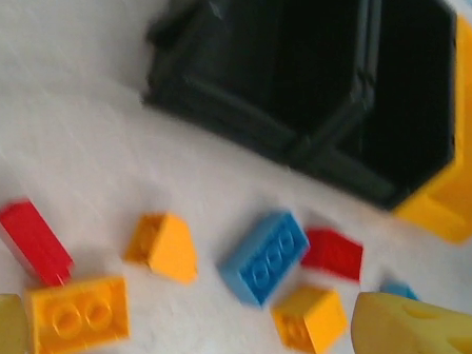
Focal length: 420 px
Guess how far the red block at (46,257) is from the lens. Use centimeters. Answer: I'd say 18.8 centimeters.
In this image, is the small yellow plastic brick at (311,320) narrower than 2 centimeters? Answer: Nope
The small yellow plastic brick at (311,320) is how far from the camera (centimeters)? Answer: About 27.6 centimeters.
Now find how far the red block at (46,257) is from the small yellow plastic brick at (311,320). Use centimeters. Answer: About 18.3 centimeters.
